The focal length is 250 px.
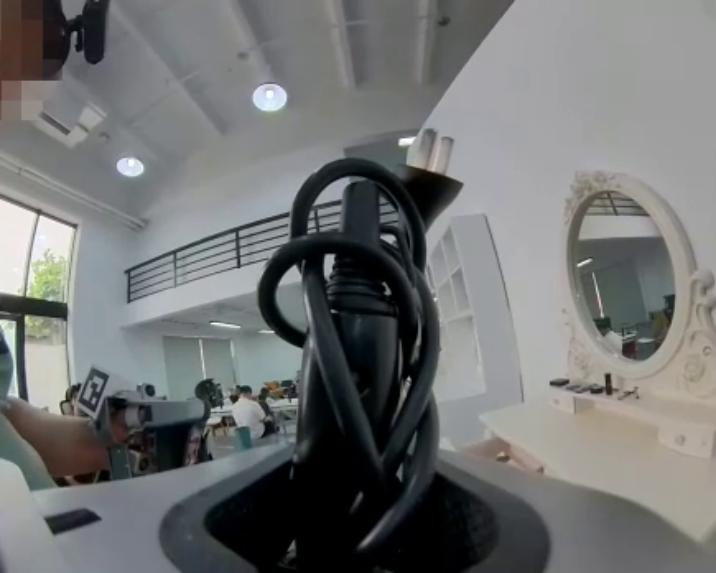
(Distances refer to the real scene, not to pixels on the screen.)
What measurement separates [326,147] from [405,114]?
5.548 ft

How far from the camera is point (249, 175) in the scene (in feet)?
15.530

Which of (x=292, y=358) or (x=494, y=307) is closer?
(x=494, y=307)

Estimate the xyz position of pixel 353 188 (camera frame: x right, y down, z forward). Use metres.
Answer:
(-0.002, -0.043, 0.106)

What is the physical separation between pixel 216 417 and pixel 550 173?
15.984ft

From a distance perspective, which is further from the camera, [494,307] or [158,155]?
[158,155]

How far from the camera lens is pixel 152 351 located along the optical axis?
4.607m

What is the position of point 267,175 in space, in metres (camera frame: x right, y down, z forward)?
(-1.778, -2.265, 4.705)

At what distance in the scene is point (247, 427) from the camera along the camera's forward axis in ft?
9.593

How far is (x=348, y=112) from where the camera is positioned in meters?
4.589

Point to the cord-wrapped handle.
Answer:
[356,392]

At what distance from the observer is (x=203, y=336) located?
6.128 m

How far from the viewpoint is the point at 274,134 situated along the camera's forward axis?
185.38 inches

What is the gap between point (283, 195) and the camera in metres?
4.582

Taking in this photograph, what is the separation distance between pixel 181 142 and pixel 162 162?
750mm

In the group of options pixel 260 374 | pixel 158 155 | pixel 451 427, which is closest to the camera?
pixel 451 427

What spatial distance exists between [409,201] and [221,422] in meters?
4.616

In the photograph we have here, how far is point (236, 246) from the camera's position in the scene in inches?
170.17
